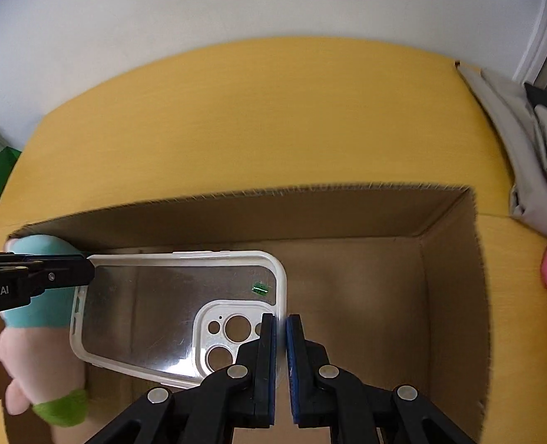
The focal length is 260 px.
Assess if the point at (154, 194) is at a larger distance from the camera than the point at (253, 352). Yes.
Which one is deeper in the image, the point at (250, 60) or the point at (207, 282)? The point at (250, 60).
Tell me how far into the scene the point at (199, 431) sits, measured from the camera. Use centimetres. ~4.5 centimetres.
Give me the range from the camera to the point at (167, 314). Use centimetres. ~13.5 centimetres.
Tell me the distance between the camera and the point at (204, 277). Use centimetres. ~13.8 centimetres.
How far off is the point at (253, 352) from the point at (167, 314)? Use centimetres. ~7.5 centimetres.
